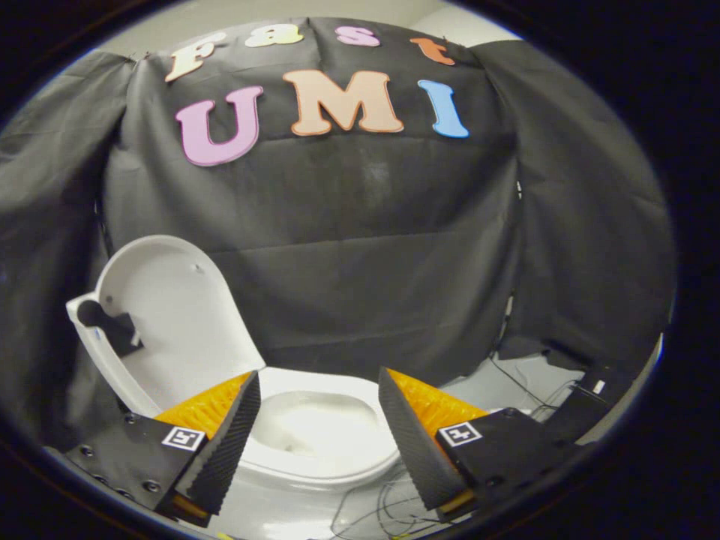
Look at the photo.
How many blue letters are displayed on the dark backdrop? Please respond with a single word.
One

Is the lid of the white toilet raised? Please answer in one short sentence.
Yes, the lid of the toilet is raised.

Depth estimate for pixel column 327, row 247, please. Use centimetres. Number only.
71.9

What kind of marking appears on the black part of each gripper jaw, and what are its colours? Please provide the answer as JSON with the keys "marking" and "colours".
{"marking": "square fiducial marker", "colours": ["black", "white"]}

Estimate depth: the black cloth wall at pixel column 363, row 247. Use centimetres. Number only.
74.7

